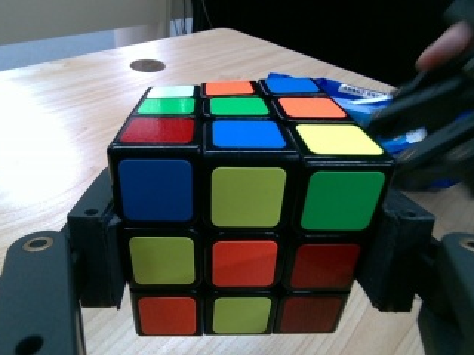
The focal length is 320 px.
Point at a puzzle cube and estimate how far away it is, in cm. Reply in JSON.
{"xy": [249, 203], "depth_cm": 6.7}
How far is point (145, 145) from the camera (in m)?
0.066
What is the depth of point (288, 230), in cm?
7.0
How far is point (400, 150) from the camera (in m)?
0.264
